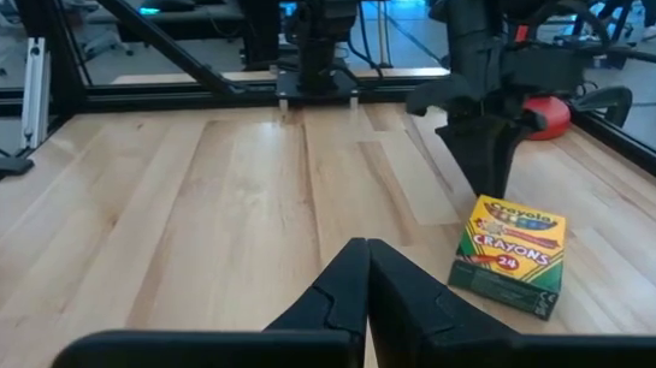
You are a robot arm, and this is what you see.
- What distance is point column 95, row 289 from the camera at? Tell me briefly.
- Maybe 29.3 cm.
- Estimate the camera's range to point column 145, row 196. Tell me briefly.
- That's 39.6 cm.
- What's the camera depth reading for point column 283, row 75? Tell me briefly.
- 64.9 cm.
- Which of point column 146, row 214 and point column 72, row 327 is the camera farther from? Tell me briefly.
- Point column 146, row 214 is farther.
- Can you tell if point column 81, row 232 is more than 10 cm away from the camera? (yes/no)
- yes
